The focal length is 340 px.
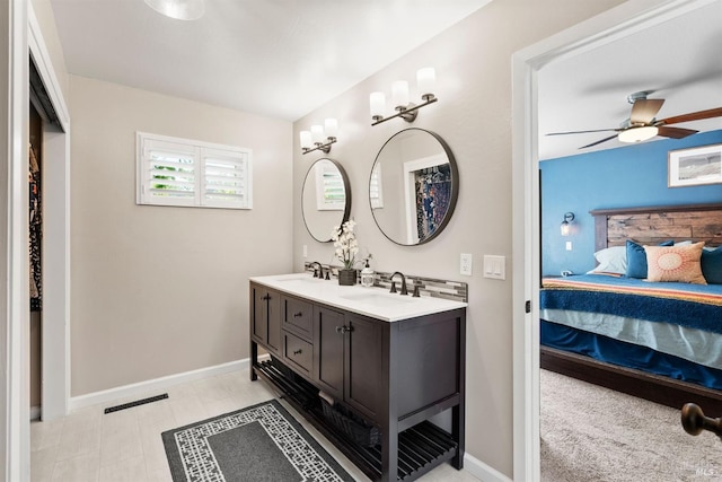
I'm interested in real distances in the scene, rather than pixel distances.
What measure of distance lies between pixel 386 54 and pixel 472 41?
0.61 m

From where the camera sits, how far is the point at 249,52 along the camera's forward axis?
2240mm

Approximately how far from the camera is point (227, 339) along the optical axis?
3.21 metres

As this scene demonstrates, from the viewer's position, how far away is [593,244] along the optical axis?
496 cm

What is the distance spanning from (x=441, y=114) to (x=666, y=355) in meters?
2.57

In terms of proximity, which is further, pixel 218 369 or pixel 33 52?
pixel 218 369

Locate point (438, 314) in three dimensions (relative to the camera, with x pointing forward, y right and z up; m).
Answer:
(1.76, 0.40, -0.38)

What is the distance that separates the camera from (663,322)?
8.73ft

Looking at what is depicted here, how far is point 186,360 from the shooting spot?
3.00 m

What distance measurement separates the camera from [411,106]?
2.21 meters

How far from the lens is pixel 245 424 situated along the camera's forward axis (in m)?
2.29

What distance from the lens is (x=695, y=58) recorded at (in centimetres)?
234

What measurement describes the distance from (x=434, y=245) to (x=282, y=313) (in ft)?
3.93

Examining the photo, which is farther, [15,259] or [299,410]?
[299,410]

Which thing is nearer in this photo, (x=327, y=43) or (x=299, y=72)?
(x=327, y=43)

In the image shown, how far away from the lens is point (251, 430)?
87.3 inches

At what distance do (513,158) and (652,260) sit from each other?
11.2ft

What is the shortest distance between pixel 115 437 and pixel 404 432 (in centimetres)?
181

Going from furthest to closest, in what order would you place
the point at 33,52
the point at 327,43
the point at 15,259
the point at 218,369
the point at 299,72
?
the point at 218,369 → the point at 299,72 → the point at 327,43 → the point at 33,52 → the point at 15,259

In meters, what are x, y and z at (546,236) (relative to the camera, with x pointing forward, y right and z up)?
(5.55, 3.00, 0.07)

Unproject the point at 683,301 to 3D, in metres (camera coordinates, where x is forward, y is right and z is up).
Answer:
(2.61, 2.44, -0.46)

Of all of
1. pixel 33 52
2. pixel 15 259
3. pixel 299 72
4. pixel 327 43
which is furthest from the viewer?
pixel 299 72

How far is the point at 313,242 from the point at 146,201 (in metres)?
1.42
